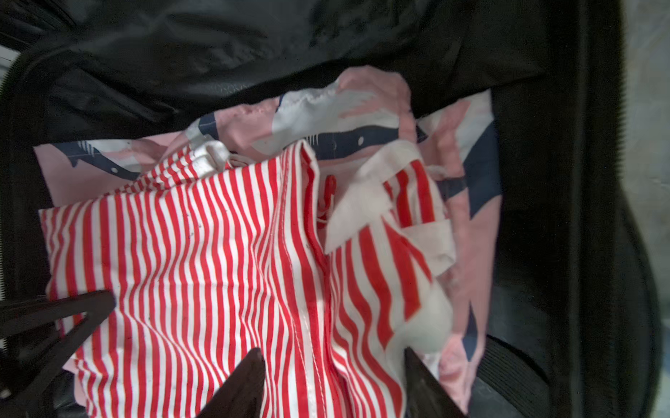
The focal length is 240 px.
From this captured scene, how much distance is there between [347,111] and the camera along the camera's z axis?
0.14 m

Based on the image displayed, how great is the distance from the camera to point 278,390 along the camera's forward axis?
0.13 m

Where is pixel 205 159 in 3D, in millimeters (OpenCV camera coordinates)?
(-90, -32, 165)

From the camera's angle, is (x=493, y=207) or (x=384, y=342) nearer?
(x=384, y=342)

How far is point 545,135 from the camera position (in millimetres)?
107

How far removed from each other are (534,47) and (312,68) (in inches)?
5.16

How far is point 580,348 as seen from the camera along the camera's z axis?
0.09 metres

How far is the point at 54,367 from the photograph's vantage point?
0.546 ft

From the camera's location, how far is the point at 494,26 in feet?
0.40

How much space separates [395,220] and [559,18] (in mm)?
96

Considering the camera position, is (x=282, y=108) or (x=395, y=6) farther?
(x=282, y=108)

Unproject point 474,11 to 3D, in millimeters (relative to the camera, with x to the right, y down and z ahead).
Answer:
(68, -90, 127)

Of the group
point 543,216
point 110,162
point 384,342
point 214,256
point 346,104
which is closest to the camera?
point 384,342

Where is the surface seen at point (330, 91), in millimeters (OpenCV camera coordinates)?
(-4, -67, 153)

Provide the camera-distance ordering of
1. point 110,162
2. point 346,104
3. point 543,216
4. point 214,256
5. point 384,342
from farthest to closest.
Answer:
point 110,162
point 214,256
point 346,104
point 543,216
point 384,342

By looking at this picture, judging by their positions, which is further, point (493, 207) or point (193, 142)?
point (193, 142)

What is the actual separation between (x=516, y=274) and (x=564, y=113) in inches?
2.60

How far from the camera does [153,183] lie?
0.18 m

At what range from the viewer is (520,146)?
0.380 ft

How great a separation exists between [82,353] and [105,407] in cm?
4.5

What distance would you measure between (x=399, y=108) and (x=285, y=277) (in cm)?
10.0

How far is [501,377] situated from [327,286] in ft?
0.33

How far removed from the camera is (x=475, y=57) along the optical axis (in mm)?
128
